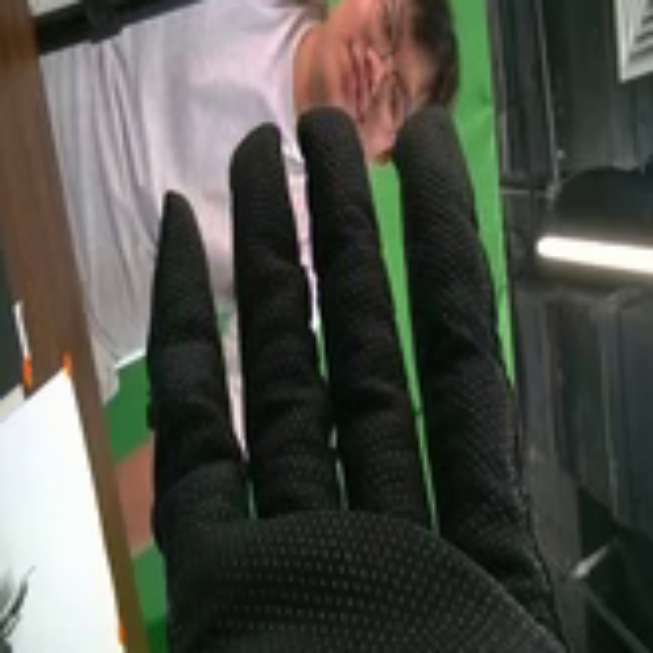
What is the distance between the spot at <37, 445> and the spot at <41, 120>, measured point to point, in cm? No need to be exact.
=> Around 18 cm, point to point.
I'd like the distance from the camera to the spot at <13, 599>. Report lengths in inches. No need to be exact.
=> I'd estimate 11 in.
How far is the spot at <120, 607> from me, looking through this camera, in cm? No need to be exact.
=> The depth is 43 cm.
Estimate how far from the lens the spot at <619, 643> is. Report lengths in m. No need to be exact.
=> The camera is 2.97 m from the spot at <619, 643>.
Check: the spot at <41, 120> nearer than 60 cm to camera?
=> Yes
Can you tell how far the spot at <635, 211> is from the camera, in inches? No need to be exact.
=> 79 in or so.
